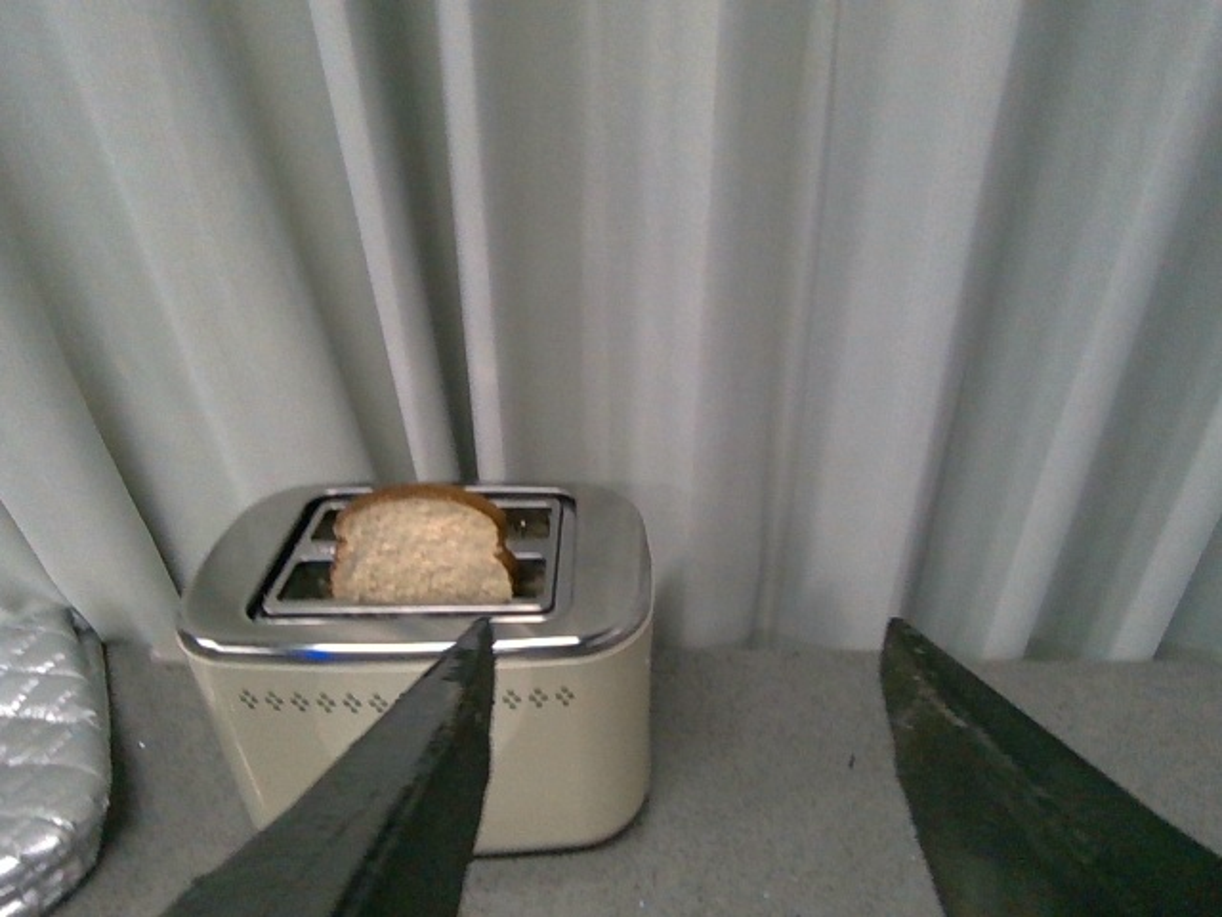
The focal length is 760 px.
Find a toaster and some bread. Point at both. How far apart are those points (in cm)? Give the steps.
Toaster: at (294, 667), depth ≈ 36.7 cm
Bread: at (413, 543), depth ≈ 40.4 cm
Difference across the image ≈ 7.5 cm
Depth difference = 40.4 − 36.7 = 3.7 cm
Straight-line distance = √(difference across the image² + depth difference²) = √(7.5² + 3.7²) = 8.4 cm
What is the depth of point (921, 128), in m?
0.429
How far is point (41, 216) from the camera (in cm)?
47.3
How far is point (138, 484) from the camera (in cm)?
57.9
